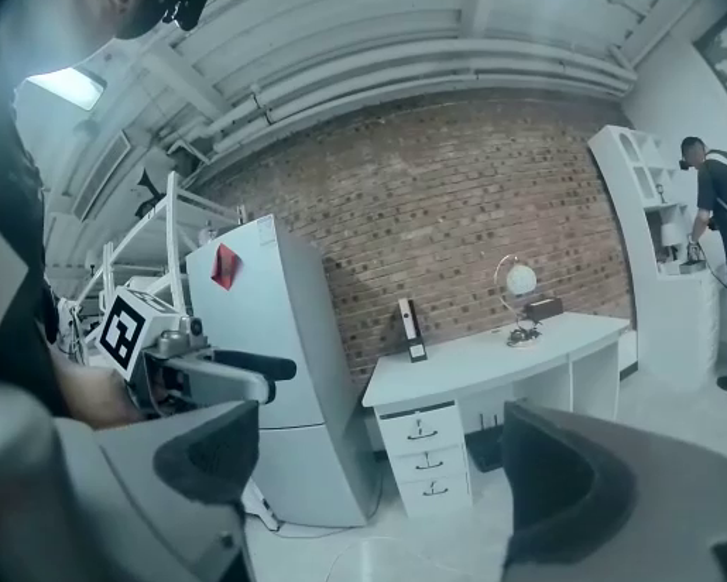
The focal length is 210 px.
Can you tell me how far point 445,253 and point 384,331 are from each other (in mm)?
608

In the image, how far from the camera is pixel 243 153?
149.6 centimetres

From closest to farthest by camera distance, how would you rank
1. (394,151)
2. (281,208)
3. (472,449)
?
1. (472,449)
2. (394,151)
3. (281,208)

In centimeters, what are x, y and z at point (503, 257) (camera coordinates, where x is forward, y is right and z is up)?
(116.4, 86.5, 21.8)

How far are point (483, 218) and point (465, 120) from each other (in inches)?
30.05

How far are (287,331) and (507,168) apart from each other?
1.627 metres

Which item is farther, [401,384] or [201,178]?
[201,178]

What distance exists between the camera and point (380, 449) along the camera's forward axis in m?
1.239

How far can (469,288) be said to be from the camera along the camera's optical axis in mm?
1203

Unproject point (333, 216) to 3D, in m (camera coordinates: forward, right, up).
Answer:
(1.360, -0.196, 0.485)

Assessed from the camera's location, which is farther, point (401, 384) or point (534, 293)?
point (534, 293)

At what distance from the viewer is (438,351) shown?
1.096 metres

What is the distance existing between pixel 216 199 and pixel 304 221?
902 mm

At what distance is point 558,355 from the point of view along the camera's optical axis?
1.889 feet

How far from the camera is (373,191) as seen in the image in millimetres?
1315

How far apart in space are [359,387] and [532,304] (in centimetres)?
122.0

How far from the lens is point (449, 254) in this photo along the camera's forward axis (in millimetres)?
1228

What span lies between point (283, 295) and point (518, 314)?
1.332 meters

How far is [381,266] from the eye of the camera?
1301 millimetres

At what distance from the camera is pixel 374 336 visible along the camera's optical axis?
130.2 cm

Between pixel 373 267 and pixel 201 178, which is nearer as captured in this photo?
pixel 373 267

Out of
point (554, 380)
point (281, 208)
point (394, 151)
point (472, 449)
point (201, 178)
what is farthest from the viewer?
point (201, 178)

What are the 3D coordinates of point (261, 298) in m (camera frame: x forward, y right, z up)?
(0.768, -0.384, -0.026)
